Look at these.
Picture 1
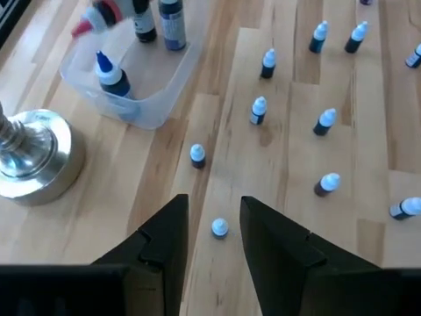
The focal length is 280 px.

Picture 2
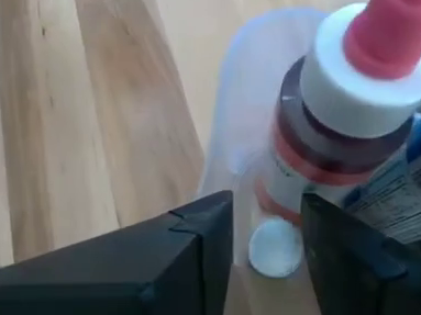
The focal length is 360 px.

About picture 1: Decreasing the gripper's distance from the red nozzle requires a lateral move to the left.
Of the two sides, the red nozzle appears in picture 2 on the right.
